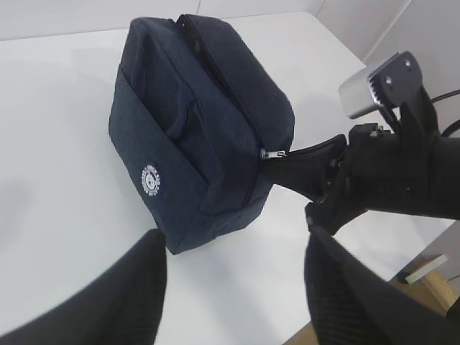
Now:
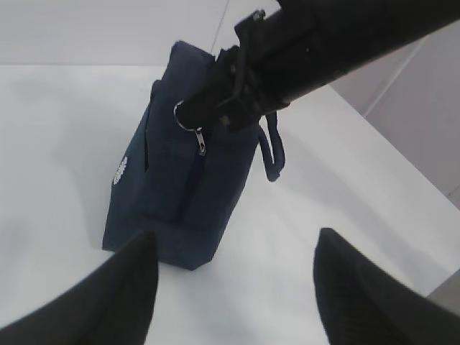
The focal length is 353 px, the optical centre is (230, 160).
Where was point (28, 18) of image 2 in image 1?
out of view
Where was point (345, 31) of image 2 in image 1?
moved
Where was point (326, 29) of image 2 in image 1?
moved
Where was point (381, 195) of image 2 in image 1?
hidden
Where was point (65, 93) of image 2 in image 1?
[47, 73]
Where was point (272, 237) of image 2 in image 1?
[270, 209]
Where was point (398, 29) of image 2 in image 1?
moved
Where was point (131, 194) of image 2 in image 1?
moved
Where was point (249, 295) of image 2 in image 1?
[247, 271]
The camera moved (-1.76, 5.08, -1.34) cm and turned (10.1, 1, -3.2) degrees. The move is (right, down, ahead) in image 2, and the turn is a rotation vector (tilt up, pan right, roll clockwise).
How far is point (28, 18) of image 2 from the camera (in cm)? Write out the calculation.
Match in image 1: out of view, so can't triangulate
Depth by eye ≈ 51.4 cm
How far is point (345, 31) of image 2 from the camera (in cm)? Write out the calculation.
Match in image 1: it moved, so can't triangulate
Depth by eye ≈ 21.5 cm
